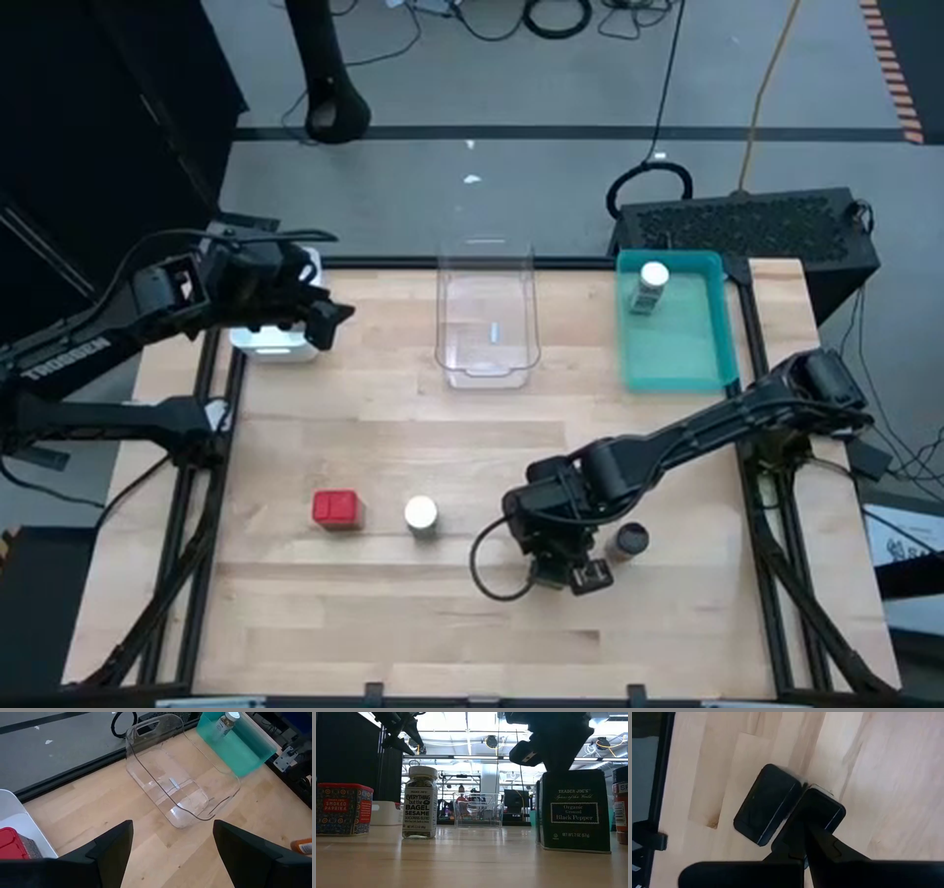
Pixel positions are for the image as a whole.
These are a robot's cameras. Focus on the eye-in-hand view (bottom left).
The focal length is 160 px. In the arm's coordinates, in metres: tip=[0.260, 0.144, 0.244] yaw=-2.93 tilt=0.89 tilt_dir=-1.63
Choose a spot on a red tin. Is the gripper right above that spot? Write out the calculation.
Red tin: at (10, 841)
Going straight down, the gripper lands at: (123, 867)
Error right in the image ≈ -0.166 m
Error up in the image ≈ 0.017 m
Image right, in the arm's axes = (cos(yaw), sin(yaw)) = (cos(-2.93), sin(-2.93)) = (-0.978, -0.210)
Image up, in the arm's axes = (-sin(yaw), cos(yaw)) = (0.210, -0.978)
Move = error right · image right + error up · image up = -0.166 · (-0.978, -0.210) + 0.017 · (0.210, -0.978) = (0.166, 0.018) m
Goal = tip + move = (0.260, 0.144) + (0.166, 0.018) = (0.426, 0.162) m
Distance to move = √(0.166² + 0.018²) = 0.167 m
Lined up (within 0.02 m)? 0.167 ≥ 0.02, so no
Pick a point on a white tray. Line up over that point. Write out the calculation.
White tray: at (24, 822)
Going straight down, the gripper lands at: (123, 867)
Error right in the image ≈ -0.196 m
Error up in the image ≈ 0.072 m
Image right, in the arm's axes = (cos(yaw), sin(yaw)) = (cos(-2.93), sin(-2.93)) = (-0.978, -0.210)
Image up, in the arm's axes = (-sin(yaw), cos(yaw)) = (0.210, -0.978)
Move = error right · image right + error up · image up = -0.196 · (-0.978, -0.210) + 0.072 · (0.210, -0.978) = (0.207, -0.029) m
Goal = tip + move = (0.260, 0.144) + (0.207, -0.029) = (0.467, 0.115) m
Distance to move = √(0.207² + (-0.029)²) = 0.209 m
Lined up to begin with (within 0.02 m)? 0.209 ≥ 0.02, so no
